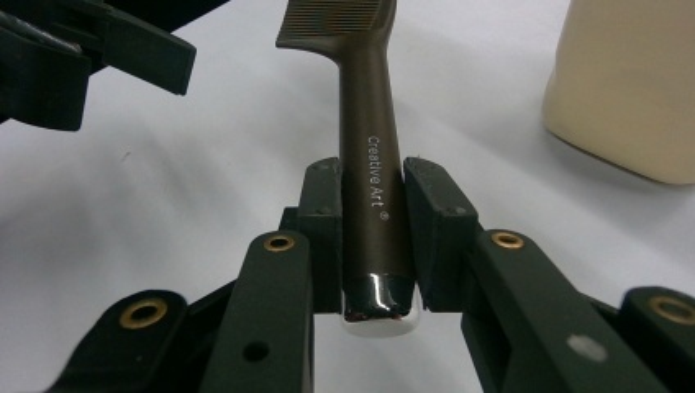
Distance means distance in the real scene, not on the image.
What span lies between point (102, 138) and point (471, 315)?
12.44 inches

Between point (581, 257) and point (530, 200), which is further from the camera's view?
point (530, 200)

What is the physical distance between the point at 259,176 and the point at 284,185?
0.02 meters

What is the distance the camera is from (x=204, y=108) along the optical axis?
11.12 inches

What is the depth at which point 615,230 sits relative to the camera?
0.16 m

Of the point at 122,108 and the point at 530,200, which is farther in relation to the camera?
the point at 122,108

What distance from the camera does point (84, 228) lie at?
0.755ft

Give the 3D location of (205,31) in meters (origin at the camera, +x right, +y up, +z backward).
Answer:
(-0.144, 0.167, -0.360)

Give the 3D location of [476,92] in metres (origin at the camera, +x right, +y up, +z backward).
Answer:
(0.085, 0.069, -0.235)

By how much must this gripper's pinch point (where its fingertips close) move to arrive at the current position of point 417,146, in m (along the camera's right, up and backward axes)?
(0.034, 0.037, -0.104)

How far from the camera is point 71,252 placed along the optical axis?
22.0cm

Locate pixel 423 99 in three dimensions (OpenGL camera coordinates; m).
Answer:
(0.052, 0.066, -0.241)

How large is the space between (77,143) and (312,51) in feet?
0.82

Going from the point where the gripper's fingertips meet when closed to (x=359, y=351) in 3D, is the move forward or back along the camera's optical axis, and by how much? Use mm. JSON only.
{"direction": "forward", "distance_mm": 41}

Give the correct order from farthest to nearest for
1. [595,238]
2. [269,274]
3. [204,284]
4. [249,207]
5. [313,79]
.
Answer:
[313,79], [249,207], [204,284], [595,238], [269,274]

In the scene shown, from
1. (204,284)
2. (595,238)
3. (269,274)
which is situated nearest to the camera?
(269,274)

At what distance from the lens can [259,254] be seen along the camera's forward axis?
0.07 meters

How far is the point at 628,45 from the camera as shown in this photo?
0.14m

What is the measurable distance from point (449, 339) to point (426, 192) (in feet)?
0.32

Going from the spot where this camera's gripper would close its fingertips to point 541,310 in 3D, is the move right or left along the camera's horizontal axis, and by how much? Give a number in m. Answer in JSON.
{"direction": "right", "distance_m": 0.020}

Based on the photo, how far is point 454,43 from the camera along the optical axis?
27.1cm

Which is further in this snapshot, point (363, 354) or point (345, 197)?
point (363, 354)

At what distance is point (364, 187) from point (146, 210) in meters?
0.20

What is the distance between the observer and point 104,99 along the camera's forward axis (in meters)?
0.32

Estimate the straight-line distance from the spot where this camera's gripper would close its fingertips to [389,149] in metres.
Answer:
0.03

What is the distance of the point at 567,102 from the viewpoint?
0.561 ft
